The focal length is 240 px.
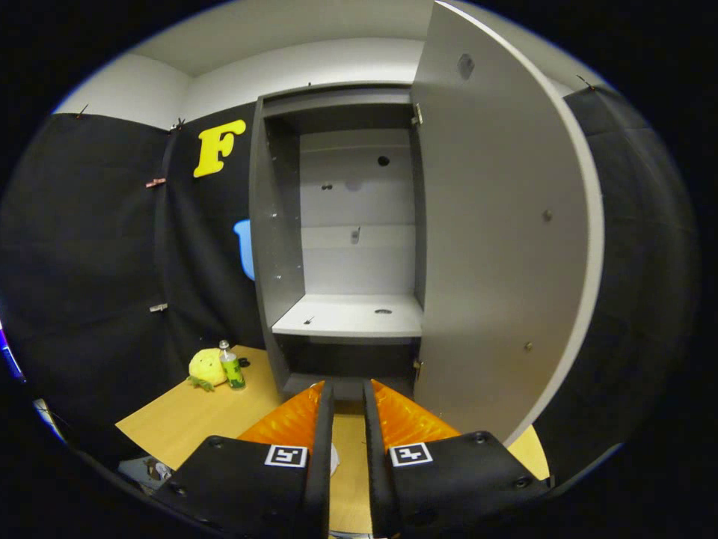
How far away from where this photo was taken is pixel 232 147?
862 mm

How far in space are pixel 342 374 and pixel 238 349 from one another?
1.979 feet

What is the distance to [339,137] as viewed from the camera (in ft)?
2.176

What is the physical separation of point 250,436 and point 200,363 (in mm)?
778

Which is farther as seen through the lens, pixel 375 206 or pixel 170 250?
pixel 170 250

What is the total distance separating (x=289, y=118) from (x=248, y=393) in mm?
904

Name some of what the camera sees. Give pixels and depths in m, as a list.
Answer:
- wooden table (194, 427): 0.416 m
- small green bottle (231, 367): 0.615 m
- pale shelf (351, 316): 0.549 m
- grey shoe cabinet (274, 224): 0.525 m

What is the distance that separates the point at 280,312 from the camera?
0.536 metres

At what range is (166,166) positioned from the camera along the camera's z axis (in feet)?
2.821

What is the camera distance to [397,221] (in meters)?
0.694

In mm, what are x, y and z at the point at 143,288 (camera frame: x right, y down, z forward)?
(-964, 85, 783)

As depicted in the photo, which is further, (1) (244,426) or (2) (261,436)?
(1) (244,426)

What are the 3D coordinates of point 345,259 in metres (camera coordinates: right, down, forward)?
(-0.039, -0.035, 0.726)

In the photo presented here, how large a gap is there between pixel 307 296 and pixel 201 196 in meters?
0.741

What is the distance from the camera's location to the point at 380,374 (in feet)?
1.887

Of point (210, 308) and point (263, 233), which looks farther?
point (210, 308)

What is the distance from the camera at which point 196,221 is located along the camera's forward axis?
893 mm

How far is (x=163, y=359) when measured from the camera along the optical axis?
807 millimetres
